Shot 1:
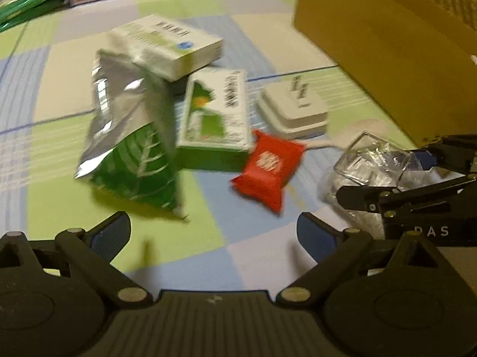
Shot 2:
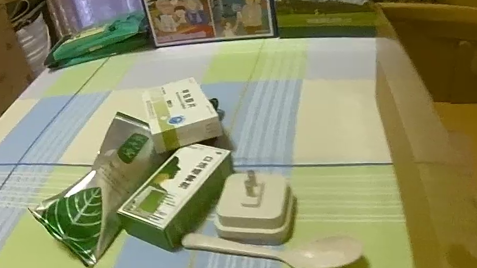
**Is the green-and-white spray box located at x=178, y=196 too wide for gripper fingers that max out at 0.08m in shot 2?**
No

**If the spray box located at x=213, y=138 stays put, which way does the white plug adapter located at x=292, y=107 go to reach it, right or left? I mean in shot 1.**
Left

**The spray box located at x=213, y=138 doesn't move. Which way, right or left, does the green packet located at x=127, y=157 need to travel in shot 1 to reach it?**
Right

